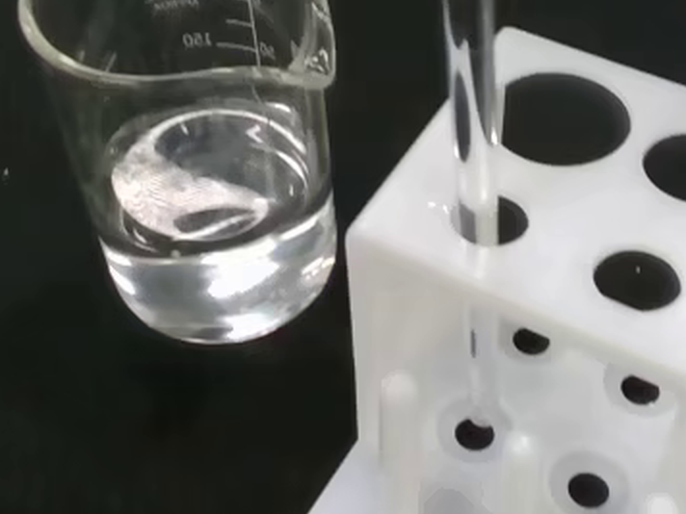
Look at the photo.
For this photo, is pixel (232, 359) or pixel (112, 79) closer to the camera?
pixel (112, 79)
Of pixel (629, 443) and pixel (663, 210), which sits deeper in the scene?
pixel (629, 443)
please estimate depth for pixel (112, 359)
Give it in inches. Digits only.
12.6
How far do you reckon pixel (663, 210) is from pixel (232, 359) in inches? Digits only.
5.3
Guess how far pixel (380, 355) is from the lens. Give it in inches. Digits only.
10.3
